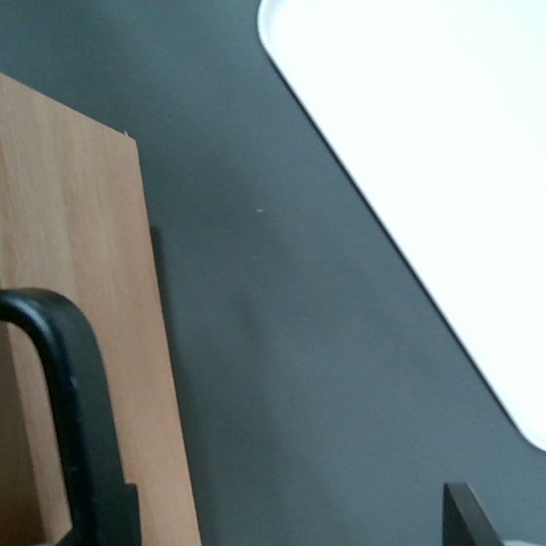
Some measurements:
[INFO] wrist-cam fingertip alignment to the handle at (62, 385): left: 4.4 cm, up: 4.5 cm
